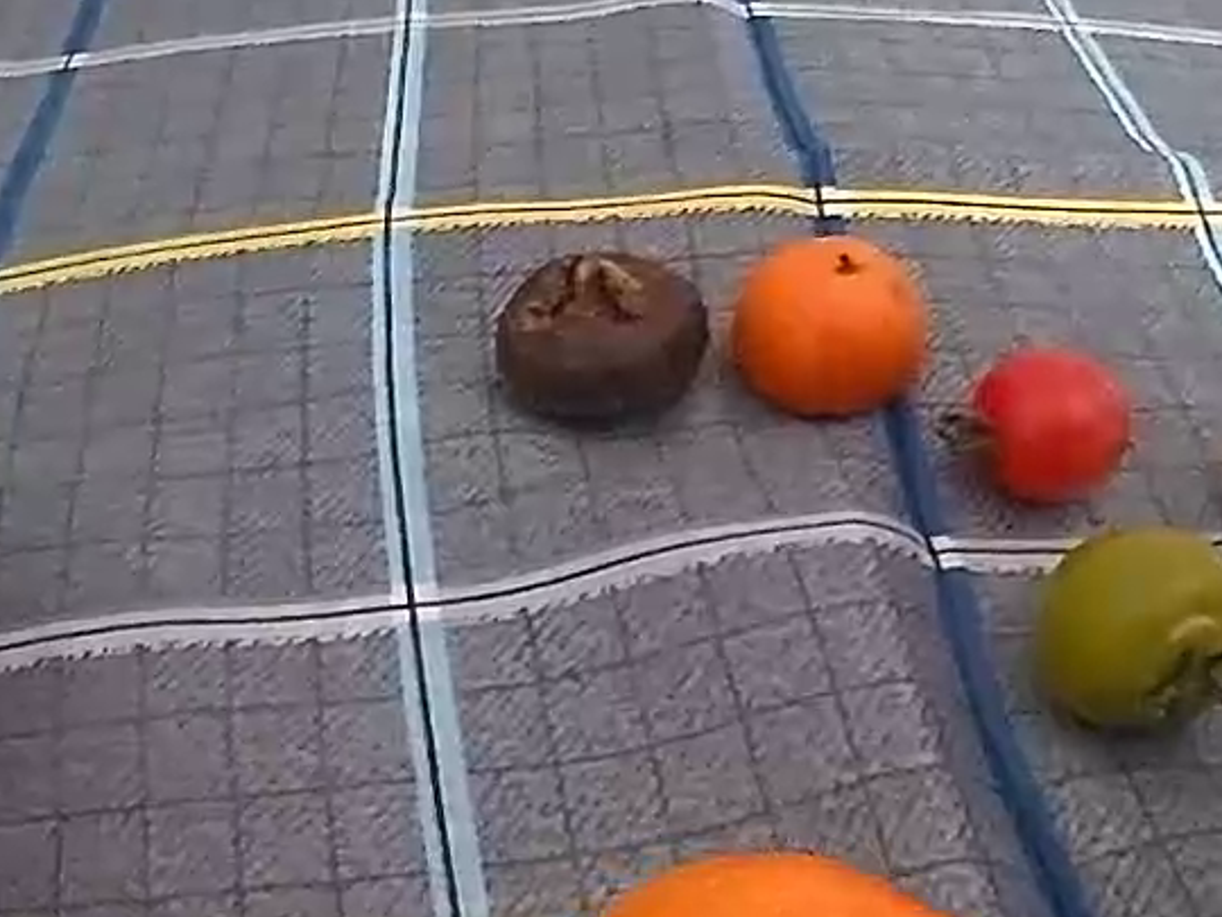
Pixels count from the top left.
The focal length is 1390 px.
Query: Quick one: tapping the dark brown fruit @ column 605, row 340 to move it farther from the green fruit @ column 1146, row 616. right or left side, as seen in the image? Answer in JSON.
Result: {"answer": "right"}
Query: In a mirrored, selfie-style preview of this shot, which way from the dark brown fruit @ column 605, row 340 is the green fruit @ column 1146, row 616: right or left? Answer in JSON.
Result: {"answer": "left"}
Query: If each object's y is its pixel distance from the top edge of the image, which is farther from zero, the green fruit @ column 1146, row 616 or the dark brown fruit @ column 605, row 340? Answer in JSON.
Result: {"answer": "the green fruit"}
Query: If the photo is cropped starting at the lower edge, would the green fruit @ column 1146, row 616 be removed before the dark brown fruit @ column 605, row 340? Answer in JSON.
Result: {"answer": "yes"}
